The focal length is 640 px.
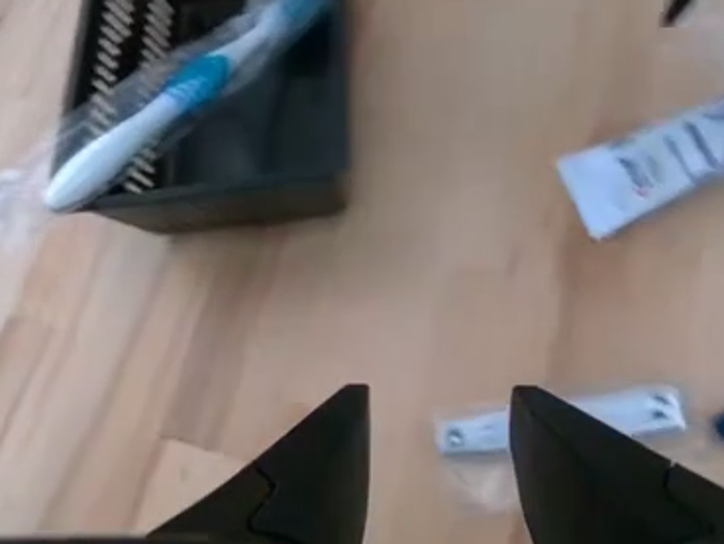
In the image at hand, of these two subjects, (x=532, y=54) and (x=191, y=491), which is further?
(x=532, y=54)

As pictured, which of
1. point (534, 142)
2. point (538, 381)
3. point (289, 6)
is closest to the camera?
point (538, 381)

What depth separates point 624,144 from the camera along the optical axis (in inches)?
9.36

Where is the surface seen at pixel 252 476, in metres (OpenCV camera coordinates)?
(-0.013, 0.024, 0.072)

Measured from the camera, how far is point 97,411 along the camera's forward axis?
25.6 centimetres

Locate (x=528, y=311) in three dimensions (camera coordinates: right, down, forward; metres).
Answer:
(0.061, 0.015, 0.231)

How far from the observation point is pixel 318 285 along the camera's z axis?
255 mm

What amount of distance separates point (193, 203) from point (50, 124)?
140mm

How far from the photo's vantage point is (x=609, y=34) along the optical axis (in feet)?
0.881

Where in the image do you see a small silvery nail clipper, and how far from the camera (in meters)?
(634,411), 0.196 meters

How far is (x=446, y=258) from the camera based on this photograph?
24.7 cm

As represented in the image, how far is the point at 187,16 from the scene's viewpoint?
12.70 inches

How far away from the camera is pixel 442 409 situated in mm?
225

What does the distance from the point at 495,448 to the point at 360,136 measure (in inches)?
5.65

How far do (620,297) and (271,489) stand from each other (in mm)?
188

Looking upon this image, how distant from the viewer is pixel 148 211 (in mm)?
236

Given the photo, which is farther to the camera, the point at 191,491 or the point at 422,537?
the point at 191,491

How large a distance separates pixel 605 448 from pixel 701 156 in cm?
18.3
